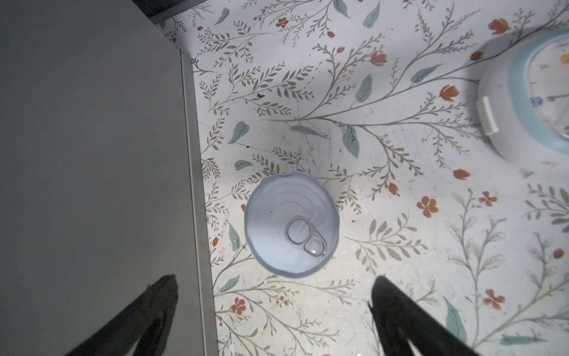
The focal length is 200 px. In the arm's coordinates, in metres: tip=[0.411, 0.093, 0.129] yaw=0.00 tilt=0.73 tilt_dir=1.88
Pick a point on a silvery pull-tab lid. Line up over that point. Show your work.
Silvery pull-tab lid: pixel (292, 225)
Spot straight below the gripper: (292, 263)
Offset right in the picture ≈ 0.000 m
Offset up in the picture ≈ 0.026 m
Picture right, in the arm's axes = (cos(yaw), sin(yaw)) = (cos(0.00), sin(0.00)) = (1.000, 0.000)
Picture up, in the arm's axes = (-sin(yaw), cos(yaw)) = (0.000, 1.000)
Move = offset right * picture right + offset up * picture up = 0.000 * (1.000, 0.000) + 0.026 * (0.000, 1.000) = (0.000, 0.026) m
New position = tip + move = (0.411, 0.093) + (0.000, 0.026) = (0.411, 0.119) m
Length of the move = sqrt(0.000^2 + 0.026^2) = 0.026 m
Lined up to begin with (within 0.02 m)? 0.026 >= 0.02, so no
